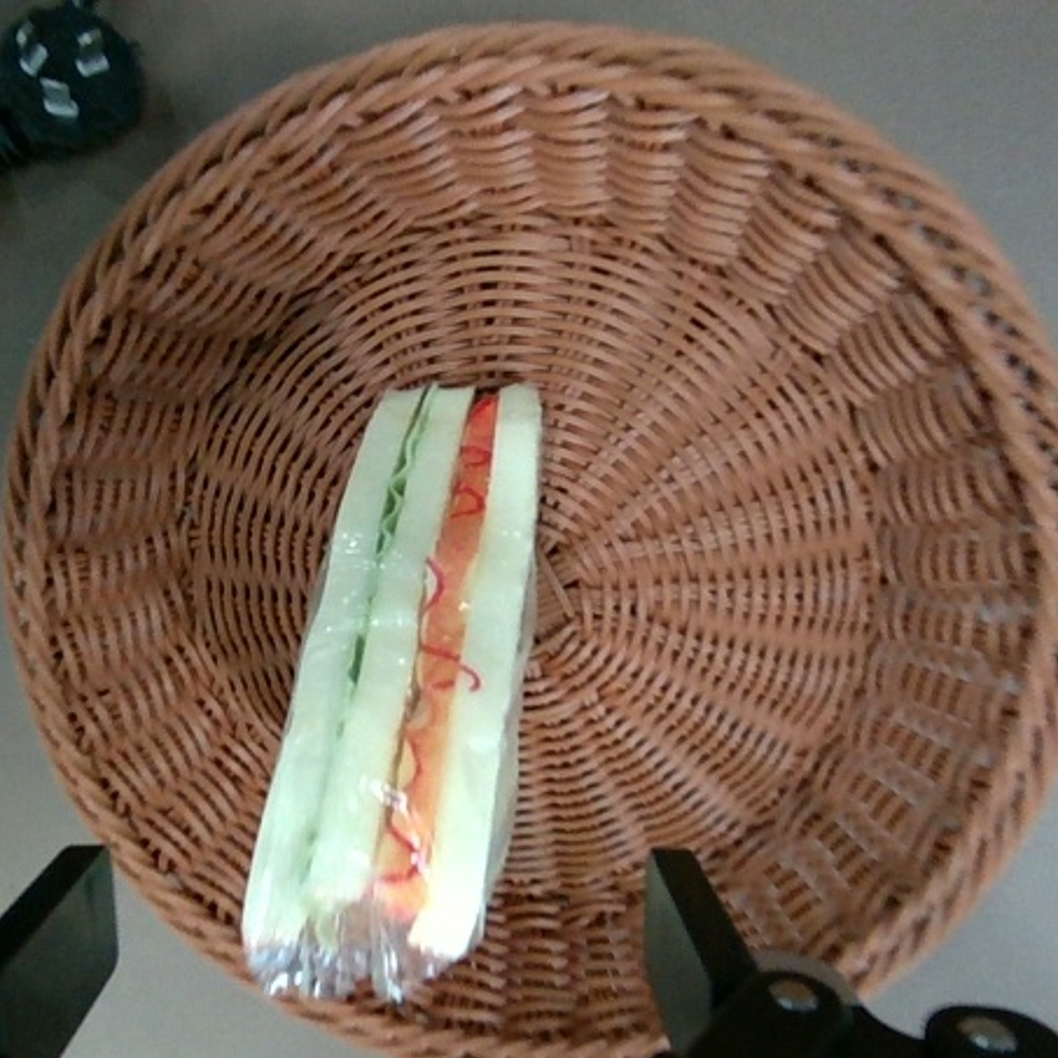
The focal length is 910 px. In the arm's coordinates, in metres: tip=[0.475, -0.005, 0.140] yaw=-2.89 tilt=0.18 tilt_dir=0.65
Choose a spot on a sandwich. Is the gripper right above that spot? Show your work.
Sandwich: pixel (405, 678)
Where the gripper would land: (428, 766)
Error right in the image ≈ -0.008 m
Error up in the image ≈ 0.016 m
Image right, in the arm's axes = (cos(yaw), sin(yaw)) = (cos(-2.89), sin(-2.89)) = (-0.969, -0.249)
Image up, in the arm's axes = (-sin(yaw), cos(yaw)) = (0.249, -0.969)
Move = error right × image right + error up × image up = -0.008 × (-0.969, -0.249) + 0.016 × (0.249, -0.969) = (0.012, -0.014) m
Target = tip + move = (0.475, -0.005) + (0.012, -0.014) = (0.487, -0.019) m
Length of the move = √(0.012² + (-0.014)²) = 0.018 m
Lined up (within 0.02 m)? 0.018 < 0.02, so yes
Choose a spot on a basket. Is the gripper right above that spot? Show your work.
Basket: pixel (823, 468)
Where the gripper would land: (428, 766)
Error right in the image ≈ 0.099 m
Error up in the image ≈ 0.056 m
Image right, in the arm's axes = (cos(yaw), sin(yaw)) = (cos(-2.89), sin(-2.89)) = (-0.969, -0.249)
Image up, in the arm's axes = (-sin(yaw), cos(yaw)) = (0.249, -0.969)
Move = error right × image right + error up × image up = 0.099 × (-0.969, -0.249) + 0.056 × (0.249, -0.969) = (-0.082, -0.079) m
Target = tip + move = (0.475, -0.005) + (-0.082, -0.079) = (0.393, -0.084) m
Length of the move = √((-0.082)² + (-0.079)²) = 0.114 m
Lined up (within 0.02 m)? 0.114 ≥ 0.02, so no
